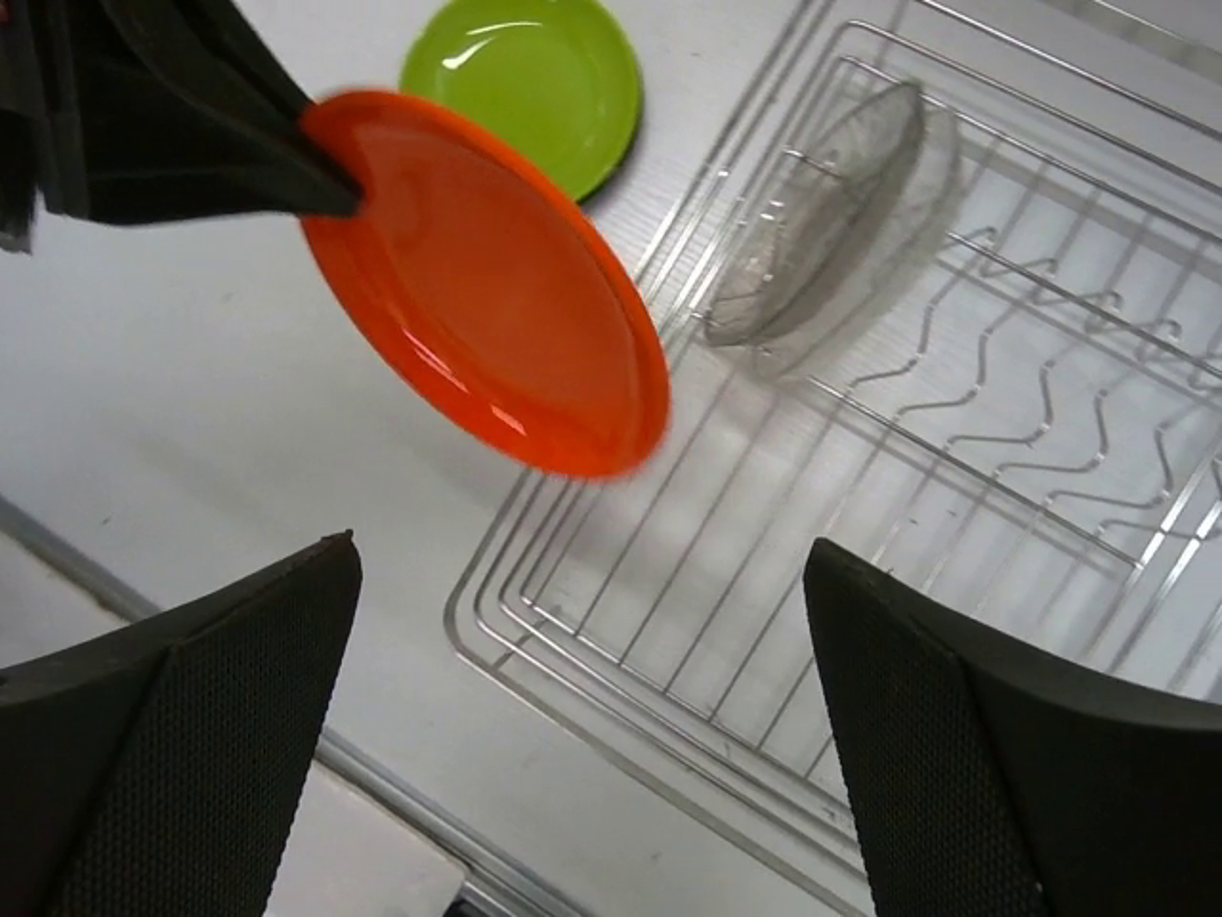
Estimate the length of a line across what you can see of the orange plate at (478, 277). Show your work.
Physical size ~ 15.9 cm
Edges: (307, 110), (650, 453)
Size in the image = sqrt((650 - 307)**2 + (453 - 110)**2) = 485 px
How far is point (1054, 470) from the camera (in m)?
0.421
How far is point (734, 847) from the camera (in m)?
0.440
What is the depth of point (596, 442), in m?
0.303
